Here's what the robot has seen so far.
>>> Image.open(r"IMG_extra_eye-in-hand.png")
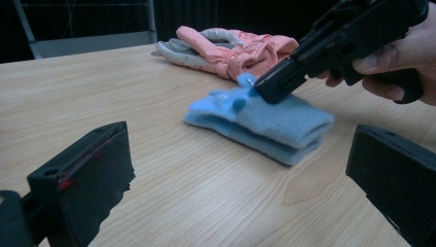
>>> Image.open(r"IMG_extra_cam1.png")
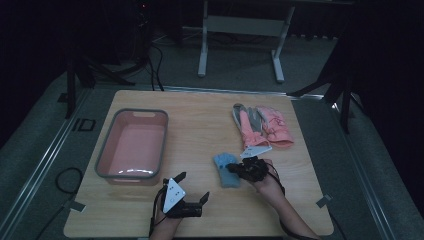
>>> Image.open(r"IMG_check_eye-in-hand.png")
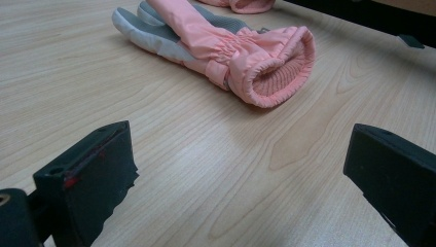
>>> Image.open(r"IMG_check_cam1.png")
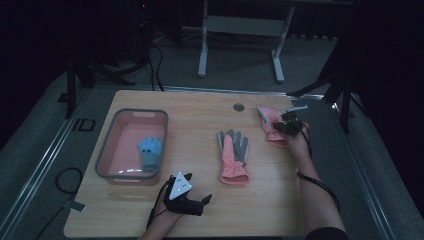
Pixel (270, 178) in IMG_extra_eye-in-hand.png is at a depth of 18 centimeters.
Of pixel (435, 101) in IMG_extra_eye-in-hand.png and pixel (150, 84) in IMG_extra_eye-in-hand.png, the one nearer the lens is pixel (435, 101) in IMG_extra_eye-in-hand.png.
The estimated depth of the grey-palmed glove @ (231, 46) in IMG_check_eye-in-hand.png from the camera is 19 centimeters.
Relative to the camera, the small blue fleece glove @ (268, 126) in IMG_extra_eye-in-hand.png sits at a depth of 19 centimeters.
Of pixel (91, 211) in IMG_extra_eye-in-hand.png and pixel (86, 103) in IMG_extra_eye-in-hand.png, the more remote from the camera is pixel (86, 103) in IMG_extra_eye-in-hand.png.
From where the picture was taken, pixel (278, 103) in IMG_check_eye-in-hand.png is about 19 centimeters away.
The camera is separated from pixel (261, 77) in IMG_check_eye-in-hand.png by 18 centimeters.
